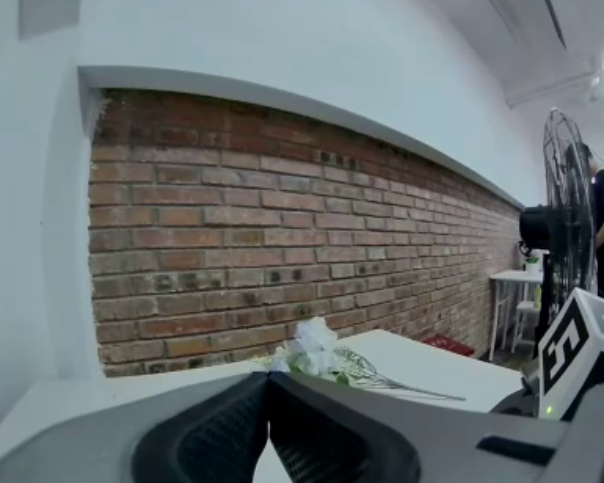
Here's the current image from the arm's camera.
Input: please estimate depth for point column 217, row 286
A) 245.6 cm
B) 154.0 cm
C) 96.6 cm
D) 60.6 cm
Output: D)
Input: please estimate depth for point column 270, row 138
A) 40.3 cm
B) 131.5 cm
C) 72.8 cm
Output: C)
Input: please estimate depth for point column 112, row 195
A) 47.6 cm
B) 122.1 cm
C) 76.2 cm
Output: A)
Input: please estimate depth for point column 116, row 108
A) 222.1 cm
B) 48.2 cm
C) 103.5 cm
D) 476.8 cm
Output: B)
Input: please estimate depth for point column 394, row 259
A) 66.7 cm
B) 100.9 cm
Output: B)
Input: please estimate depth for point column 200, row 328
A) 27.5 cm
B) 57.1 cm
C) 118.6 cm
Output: B)
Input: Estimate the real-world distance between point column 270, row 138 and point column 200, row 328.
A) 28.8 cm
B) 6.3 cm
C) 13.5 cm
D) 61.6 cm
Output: D)
